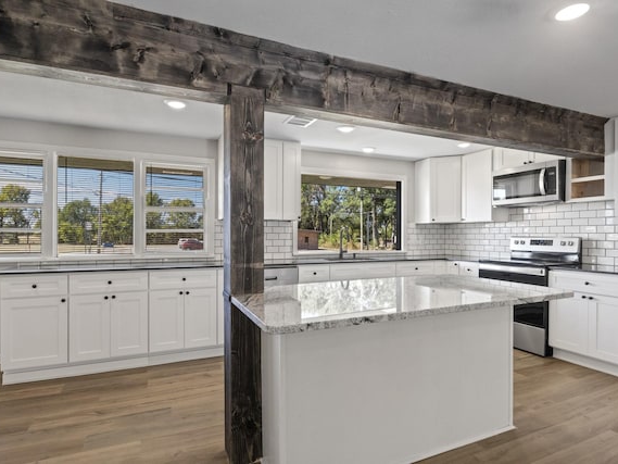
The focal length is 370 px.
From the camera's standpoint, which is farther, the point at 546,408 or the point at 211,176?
the point at 211,176

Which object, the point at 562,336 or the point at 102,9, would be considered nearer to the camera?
the point at 102,9

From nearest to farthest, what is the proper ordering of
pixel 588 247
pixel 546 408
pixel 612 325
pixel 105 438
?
pixel 105 438 → pixel 546 408 → pixel 612 325 → pixel 588 247

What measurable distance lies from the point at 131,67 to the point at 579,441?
329cm

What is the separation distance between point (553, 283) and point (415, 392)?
8.49 feet

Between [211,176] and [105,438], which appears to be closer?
[105,438]

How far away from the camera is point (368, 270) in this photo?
4600mm

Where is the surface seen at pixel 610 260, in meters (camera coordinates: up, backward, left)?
(-0.28, -3.82, -3.04)

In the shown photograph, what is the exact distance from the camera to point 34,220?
3689 mm

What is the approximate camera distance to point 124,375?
332 cm

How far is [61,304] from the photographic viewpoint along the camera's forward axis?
10.6ft

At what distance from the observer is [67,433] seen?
7.68ft

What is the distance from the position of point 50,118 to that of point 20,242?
1258 millimetres

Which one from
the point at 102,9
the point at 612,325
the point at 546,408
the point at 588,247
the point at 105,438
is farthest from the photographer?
the point at 588,247

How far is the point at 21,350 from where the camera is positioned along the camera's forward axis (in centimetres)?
310

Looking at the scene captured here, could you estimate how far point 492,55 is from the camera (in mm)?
2289

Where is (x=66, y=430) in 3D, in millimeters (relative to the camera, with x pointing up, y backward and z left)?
(-1281, -2368, 1562)

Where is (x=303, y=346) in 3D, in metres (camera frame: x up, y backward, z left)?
(-0.54, -1.77, 0.03)

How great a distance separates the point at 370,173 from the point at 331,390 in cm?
384

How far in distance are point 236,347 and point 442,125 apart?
2058 mm

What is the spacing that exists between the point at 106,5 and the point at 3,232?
116 inches

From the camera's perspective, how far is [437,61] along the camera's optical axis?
7.67 feet

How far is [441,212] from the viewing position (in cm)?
520
